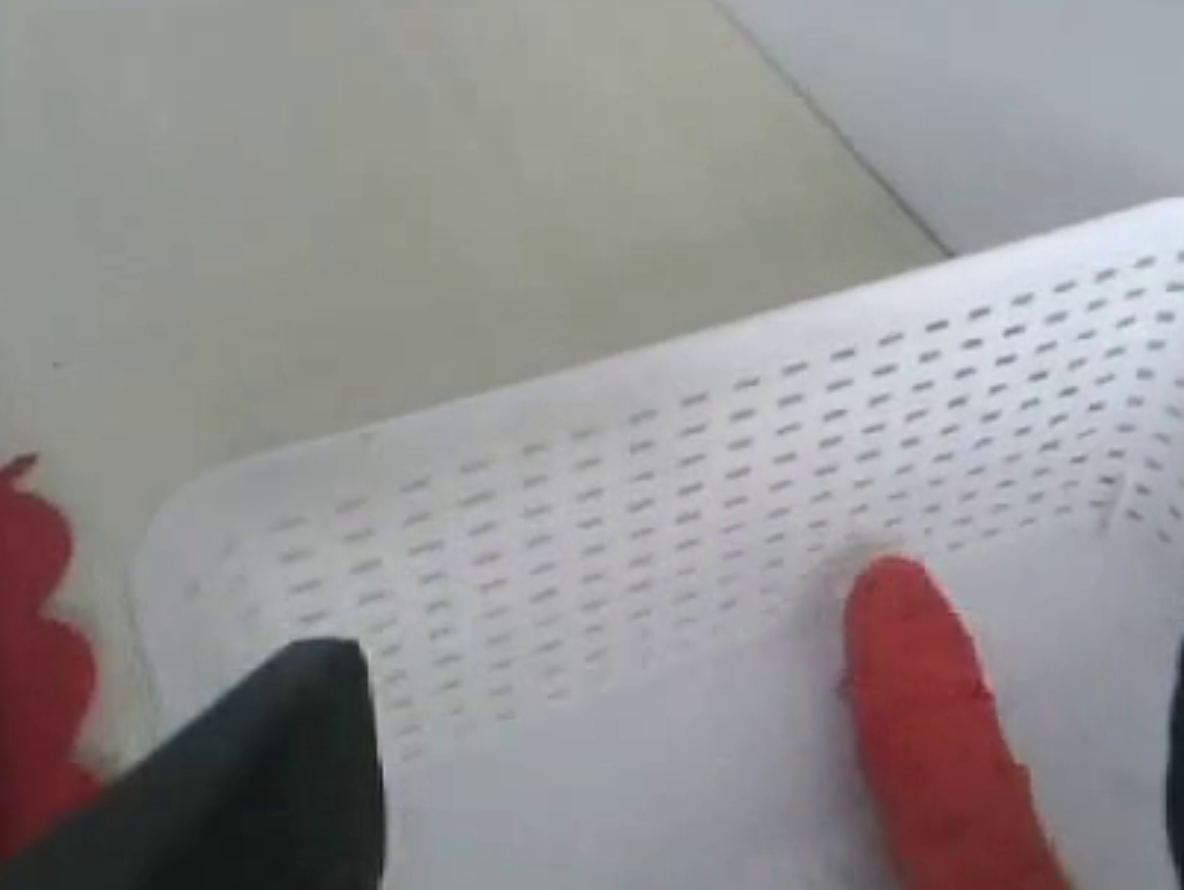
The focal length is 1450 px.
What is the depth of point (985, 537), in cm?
32.2
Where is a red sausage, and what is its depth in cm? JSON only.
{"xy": [973, 814], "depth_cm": 26.9}
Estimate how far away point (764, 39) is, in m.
0.490
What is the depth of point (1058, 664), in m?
0.310
